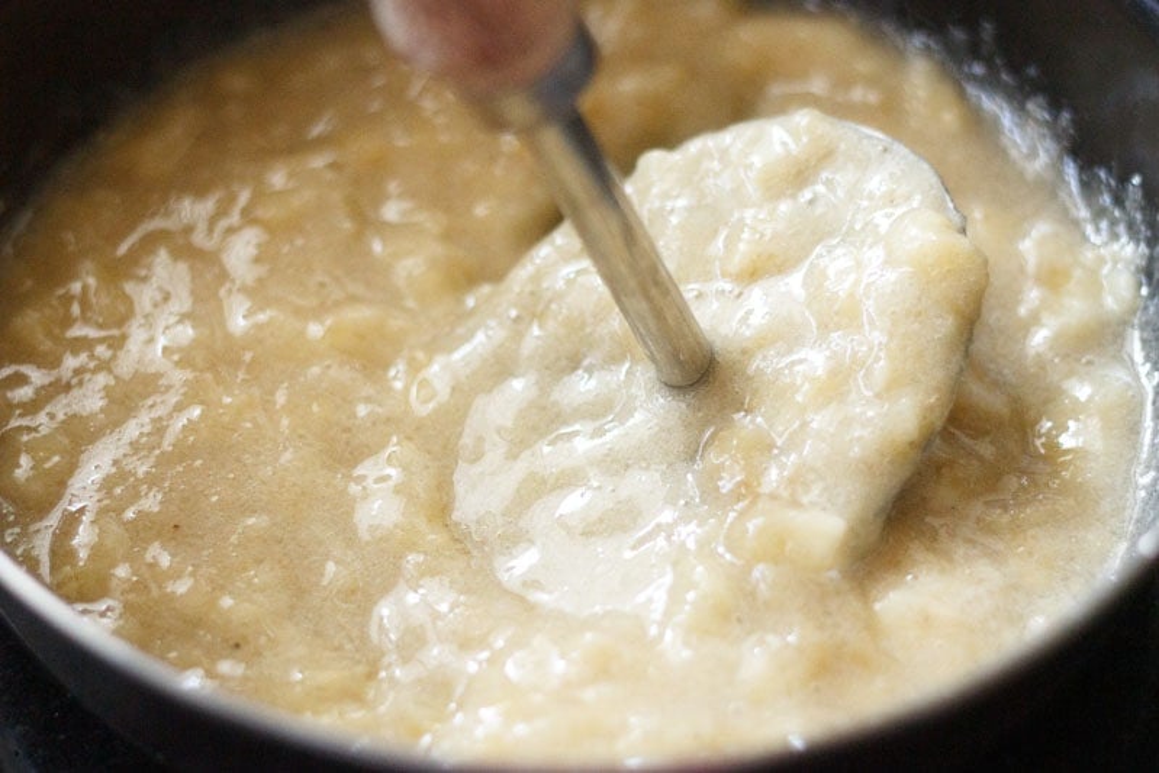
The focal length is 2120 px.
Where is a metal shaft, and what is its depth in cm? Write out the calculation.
Pixel: (623, 248)
Edge pixels: (550, 123), (695, 382)
Size in the image = √((695 − 550)² + (382 − 123)²) = 297 px
True size ≈ 4.6 cm
Depth = focal length × true size ÷ size in the image = 2120 × 4.6 ÷ 297 = 32.8 cm
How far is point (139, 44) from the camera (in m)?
0.439
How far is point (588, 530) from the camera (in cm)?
35.1
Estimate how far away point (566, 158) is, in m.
0.315
